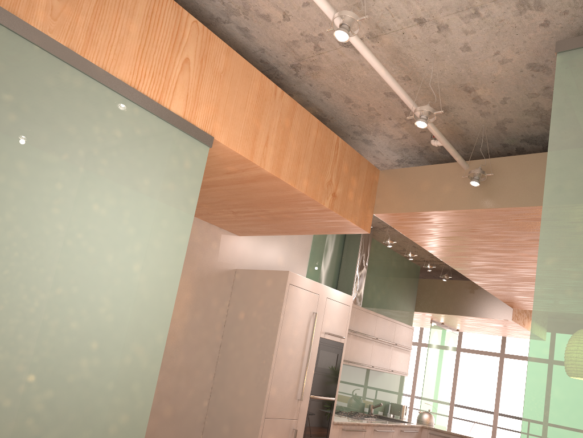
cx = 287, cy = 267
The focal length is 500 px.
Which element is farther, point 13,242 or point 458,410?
point 458,410

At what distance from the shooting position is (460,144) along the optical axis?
4073mm

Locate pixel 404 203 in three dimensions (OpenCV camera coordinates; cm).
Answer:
(96, -53, 414)

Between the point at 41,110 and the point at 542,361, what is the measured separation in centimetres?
246

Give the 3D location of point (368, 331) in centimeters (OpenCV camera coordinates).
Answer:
(105, 83, 657)

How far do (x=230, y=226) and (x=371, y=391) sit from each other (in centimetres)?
381

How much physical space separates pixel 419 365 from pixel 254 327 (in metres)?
8.90

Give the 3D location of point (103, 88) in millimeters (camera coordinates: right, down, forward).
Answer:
(-870, -850, 2379)

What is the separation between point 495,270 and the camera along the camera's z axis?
5.41m

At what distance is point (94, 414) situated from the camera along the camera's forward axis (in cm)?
239

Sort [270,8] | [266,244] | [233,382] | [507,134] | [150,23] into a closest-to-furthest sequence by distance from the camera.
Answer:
[150,23], [270,8], [507,134], [233,382], [266,244]

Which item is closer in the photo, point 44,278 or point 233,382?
point 44,278

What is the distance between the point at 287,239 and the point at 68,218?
3765 millimetres

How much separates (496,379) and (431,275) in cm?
407

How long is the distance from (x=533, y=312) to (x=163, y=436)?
349cm

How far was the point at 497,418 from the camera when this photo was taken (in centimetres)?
1132

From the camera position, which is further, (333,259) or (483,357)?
(483,357)

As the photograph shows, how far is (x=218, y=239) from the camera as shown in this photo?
506cm

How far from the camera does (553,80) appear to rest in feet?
10.1

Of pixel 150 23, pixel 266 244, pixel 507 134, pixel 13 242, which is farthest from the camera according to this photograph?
pixel 266 244

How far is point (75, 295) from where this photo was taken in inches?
90.5

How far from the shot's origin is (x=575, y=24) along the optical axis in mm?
2594

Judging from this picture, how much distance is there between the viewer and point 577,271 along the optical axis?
7.43 feet
